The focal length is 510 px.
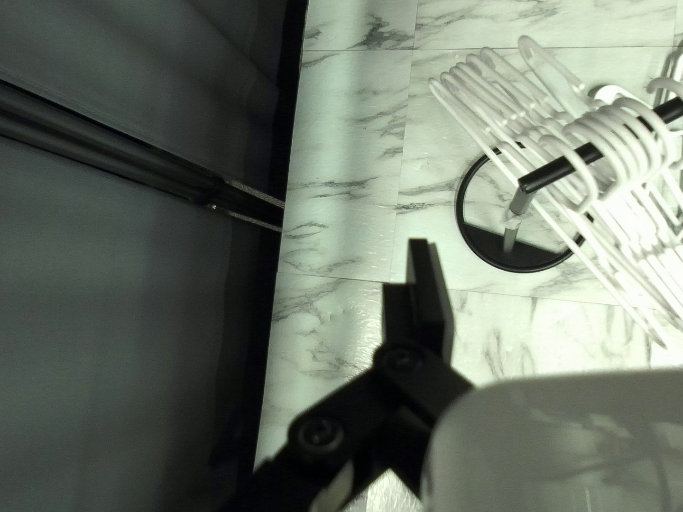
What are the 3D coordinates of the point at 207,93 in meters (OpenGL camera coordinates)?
(-0.178, 0.218, -0.715)

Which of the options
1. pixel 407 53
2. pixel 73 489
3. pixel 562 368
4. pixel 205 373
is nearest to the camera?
pixel 73 489

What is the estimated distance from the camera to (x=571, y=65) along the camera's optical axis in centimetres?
62.4

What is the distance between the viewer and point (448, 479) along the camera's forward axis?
0.231 ft

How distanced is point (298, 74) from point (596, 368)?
539 mm

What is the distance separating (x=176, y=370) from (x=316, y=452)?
0.642 meters

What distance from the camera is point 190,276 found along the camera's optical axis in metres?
0.716

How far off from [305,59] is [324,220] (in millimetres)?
228

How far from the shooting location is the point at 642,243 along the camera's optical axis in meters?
0.357

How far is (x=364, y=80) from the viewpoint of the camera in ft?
2.297

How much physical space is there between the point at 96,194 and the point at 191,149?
0.527 ft

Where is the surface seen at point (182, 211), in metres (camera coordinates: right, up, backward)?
(-0.207, 0.058, -0.696)

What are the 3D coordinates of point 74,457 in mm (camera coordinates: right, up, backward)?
(-270, -204, -536)

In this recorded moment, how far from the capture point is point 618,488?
6.4 centimetres

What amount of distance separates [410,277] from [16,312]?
0.463 m

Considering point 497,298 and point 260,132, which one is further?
point 260,132

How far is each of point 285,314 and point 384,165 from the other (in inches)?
9.28

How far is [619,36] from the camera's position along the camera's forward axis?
0.610 meters

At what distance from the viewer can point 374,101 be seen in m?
0.693

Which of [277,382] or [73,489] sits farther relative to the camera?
[277,382]

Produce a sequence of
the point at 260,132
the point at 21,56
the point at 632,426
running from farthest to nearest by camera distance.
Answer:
the point at 260,132 > the point at 21,56 > the point at 632,426

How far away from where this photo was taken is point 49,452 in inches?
20.03
